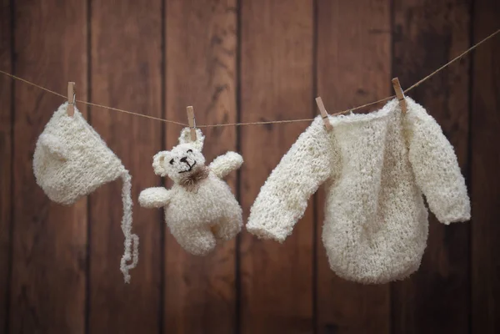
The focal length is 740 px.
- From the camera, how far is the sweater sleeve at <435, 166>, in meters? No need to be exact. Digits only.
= 1.17
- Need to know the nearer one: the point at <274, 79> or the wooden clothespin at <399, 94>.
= wooden clothespin at <399, 94>
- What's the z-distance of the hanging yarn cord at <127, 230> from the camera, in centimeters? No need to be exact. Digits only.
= 128
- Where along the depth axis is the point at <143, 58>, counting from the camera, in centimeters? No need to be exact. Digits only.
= 143
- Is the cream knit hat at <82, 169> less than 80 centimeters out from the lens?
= no
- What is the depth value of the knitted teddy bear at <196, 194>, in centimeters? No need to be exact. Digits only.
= 118
